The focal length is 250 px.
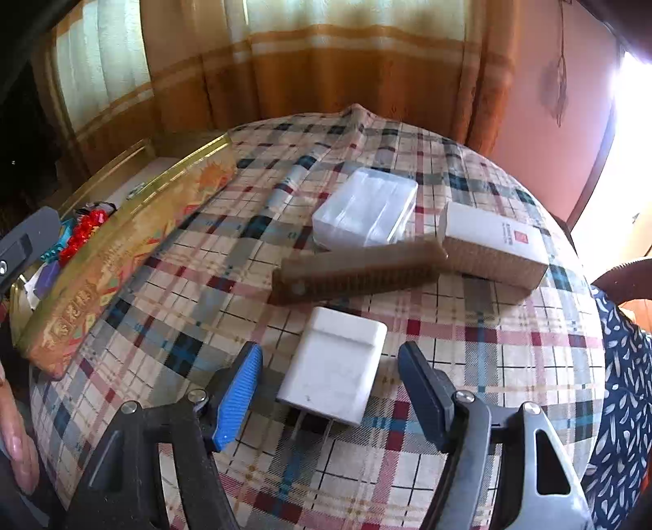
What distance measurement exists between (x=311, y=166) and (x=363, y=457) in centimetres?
25.2

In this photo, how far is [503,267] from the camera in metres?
0.13

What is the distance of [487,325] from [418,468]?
0.09m

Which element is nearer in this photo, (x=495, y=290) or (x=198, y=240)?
(x=495, y=290)

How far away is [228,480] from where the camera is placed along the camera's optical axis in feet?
0.27

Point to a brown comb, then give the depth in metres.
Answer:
(359,273), 0.127 metres

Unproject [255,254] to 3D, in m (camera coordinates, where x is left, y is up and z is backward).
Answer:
(0.051, 0.019, -0.169)

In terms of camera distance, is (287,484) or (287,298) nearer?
(287,484)

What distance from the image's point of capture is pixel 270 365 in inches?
4.80

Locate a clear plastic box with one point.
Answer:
(366, 212)

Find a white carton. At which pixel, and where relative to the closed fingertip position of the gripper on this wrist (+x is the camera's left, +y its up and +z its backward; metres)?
[494, 244], offset (-0.100, 0.059, 0.001)

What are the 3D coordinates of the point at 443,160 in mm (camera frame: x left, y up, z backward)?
(-128, 135, -235)

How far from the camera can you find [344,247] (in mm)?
156

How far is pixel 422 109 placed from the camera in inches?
18.64

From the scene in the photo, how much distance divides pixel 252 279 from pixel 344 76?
1.871ft

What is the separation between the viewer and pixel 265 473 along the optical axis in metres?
0.09

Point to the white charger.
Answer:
(335, 367)

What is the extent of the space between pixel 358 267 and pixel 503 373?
99mm

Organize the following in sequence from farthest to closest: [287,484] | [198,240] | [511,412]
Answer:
1. [198,240]
2. [287,484]
3. [511,412]

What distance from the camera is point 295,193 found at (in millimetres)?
213

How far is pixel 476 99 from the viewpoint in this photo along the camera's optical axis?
1.201 feet
